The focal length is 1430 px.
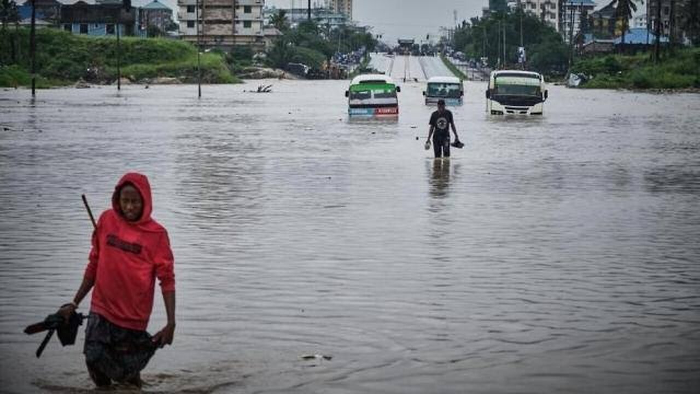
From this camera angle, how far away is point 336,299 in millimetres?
11875

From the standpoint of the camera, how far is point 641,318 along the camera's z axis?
11133 millimetres

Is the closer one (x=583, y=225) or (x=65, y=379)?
(x=65, y=379)

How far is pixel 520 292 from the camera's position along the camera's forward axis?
12.3 m

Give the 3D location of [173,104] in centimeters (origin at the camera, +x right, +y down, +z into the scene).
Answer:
(-863, -452, 6981)

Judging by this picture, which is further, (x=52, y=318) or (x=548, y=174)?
(x=548, y=174)

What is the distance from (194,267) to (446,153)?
15.9 meters

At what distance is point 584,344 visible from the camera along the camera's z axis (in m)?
10.1

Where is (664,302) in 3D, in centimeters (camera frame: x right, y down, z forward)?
(261, 88, 1188)

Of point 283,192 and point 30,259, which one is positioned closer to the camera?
point 30,259

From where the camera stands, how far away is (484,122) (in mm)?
49125

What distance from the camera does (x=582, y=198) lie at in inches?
833

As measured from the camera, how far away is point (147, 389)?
8430mm

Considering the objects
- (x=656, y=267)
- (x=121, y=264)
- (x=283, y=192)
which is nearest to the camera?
(x=121, y=264)

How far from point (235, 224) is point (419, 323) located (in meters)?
6.76

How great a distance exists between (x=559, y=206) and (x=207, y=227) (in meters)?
5.54

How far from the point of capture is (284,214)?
18.4 meters

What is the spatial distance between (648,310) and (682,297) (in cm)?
74

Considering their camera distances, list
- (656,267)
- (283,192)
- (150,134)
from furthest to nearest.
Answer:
(150,134) > (283,192) > (656,267)

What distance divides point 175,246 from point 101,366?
716cm

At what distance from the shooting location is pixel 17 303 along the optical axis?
38.0 ft

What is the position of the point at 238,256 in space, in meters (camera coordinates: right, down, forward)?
(-1.13, 0.60, 14.41)

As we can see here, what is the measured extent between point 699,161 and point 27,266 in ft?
63.8
